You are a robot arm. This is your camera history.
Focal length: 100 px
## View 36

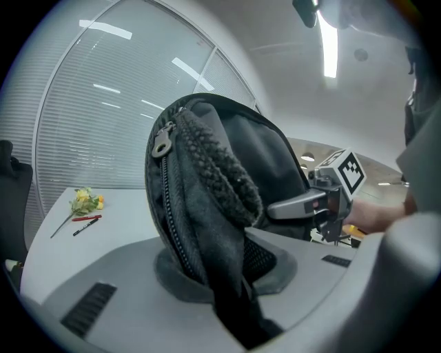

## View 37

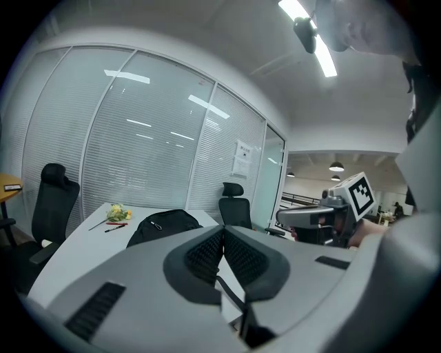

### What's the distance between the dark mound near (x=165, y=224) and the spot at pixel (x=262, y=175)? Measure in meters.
1.70 m

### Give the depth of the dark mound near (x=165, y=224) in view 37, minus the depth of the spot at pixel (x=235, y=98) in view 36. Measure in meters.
-0.71 m

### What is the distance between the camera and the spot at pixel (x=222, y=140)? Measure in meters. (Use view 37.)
1.23 m

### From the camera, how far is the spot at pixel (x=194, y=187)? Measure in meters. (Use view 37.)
1.10 m

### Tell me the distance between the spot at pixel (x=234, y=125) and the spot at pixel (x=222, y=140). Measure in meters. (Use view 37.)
0.31 m

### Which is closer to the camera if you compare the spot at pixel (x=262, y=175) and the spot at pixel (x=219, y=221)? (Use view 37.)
the spot at pixel (x=219, y=221)

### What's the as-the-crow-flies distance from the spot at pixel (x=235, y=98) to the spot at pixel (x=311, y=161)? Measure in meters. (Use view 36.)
3.83 m

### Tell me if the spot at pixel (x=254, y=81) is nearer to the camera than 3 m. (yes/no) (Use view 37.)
yes

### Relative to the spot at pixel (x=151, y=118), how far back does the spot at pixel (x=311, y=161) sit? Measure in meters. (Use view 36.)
2.61 m

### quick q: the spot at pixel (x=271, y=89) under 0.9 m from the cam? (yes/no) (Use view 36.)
no

